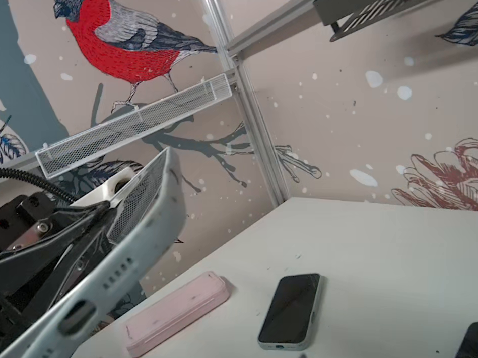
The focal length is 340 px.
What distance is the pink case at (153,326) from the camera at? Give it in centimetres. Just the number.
59.9
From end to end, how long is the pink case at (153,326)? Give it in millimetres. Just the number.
198
